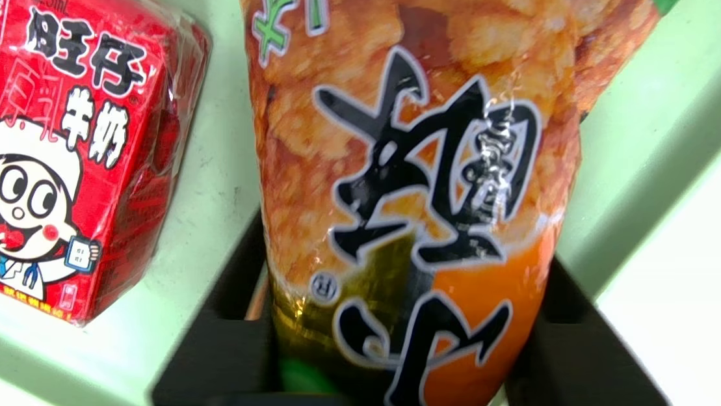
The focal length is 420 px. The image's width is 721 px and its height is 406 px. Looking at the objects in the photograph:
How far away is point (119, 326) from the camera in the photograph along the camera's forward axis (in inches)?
6.06

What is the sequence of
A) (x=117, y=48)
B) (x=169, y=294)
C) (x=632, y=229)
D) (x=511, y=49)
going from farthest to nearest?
(x=169, y=294)
(x=632, y=229)
(x=117, y=48)
(x=511, y=49)

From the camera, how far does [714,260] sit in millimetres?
122

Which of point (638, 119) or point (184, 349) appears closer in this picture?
point (184, 349)

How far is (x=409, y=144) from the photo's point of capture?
0.07 m

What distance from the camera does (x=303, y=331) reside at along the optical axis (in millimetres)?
76

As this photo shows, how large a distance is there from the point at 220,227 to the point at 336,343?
0.08 m

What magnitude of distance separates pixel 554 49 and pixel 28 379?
0.690ft

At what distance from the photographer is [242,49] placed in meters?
0.12

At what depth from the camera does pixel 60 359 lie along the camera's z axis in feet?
0.54

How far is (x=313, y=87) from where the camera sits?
0.07 meters

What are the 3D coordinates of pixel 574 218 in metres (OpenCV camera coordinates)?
(0.061, 0.004, 0.121)

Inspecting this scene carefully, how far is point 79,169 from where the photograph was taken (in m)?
0.10

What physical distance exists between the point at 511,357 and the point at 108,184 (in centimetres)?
10.0

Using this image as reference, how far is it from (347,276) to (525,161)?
0.112 feet

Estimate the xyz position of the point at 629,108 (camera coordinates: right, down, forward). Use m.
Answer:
(0.069, -0.024, 0.111)

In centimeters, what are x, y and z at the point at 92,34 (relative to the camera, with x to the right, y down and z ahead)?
(-6.2, -3.9, 9.5)

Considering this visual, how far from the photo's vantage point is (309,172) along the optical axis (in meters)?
0.07

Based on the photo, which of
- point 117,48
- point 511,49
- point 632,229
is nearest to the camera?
point 511,49

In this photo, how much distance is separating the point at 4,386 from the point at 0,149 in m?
0.11

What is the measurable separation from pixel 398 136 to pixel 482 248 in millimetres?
23

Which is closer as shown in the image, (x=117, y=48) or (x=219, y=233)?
(x=117, y=48)

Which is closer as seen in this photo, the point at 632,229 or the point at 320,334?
the point at 320,334
